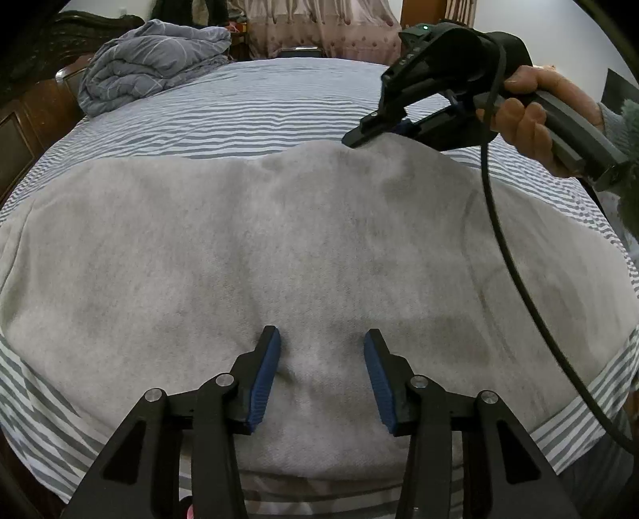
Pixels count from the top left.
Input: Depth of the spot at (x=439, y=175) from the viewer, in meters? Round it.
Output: 0.15 m
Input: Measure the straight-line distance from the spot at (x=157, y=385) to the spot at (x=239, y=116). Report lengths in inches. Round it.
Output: 13 in
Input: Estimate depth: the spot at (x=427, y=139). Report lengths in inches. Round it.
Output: 6 in
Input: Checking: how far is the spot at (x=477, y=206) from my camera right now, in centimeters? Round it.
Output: 16 cm
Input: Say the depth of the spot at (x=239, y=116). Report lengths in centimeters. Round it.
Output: 27 cm
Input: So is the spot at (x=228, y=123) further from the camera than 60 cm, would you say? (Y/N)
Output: N
